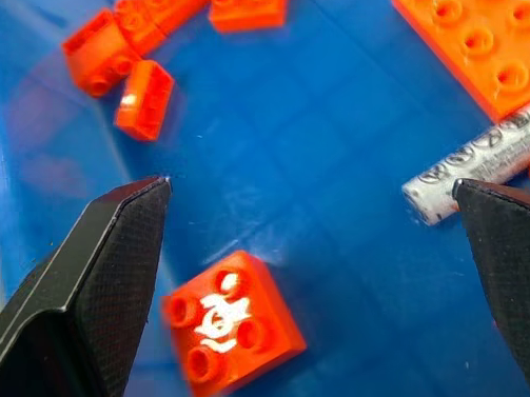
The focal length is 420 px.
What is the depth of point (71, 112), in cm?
17.2
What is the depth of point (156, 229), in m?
0.093
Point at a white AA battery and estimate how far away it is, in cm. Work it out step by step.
Position in the image: (506, 147)
Edges: (478, 137), (506, 180)
Apparent size = √((506 - 478)² + (180 - 137)²) = 51 px
Actual size ≈ 1.4 cm
Distance = focal length × actual size / apparent size = 420 × 1.4 / 51 = 11.5 cm
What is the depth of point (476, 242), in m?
0.093
